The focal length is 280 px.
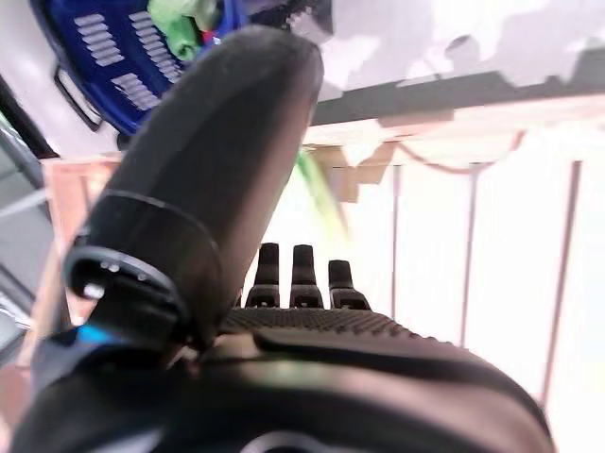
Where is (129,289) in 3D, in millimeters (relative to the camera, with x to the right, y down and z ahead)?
(-28, 12, 54)

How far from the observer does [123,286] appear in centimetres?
5.5

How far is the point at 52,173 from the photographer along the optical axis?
1.927 ft

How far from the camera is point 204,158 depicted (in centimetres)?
6.1

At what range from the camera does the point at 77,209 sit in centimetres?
62.9

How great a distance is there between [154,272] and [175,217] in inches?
0.43

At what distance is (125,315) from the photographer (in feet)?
0.17

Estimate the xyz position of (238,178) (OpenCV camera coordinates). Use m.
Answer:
(-0.009, -0.011, 0.064)

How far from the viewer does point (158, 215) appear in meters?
0.05

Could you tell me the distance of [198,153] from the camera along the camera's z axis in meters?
0.06

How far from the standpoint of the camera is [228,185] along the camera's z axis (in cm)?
6.2
